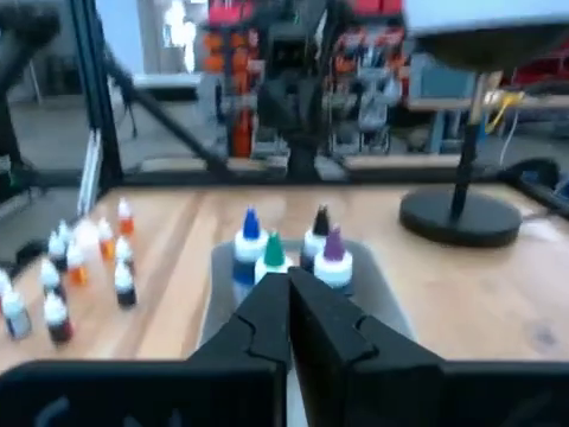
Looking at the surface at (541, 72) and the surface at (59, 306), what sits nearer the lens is the surface at (59, 306).
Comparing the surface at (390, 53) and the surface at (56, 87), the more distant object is the surface at (56, 87).
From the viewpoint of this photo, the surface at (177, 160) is 0.8 m away.
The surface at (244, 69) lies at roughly 2.3 m from the camera.
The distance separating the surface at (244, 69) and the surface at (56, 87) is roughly 3.6 m.
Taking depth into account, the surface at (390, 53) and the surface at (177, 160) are 1.7 m apart.
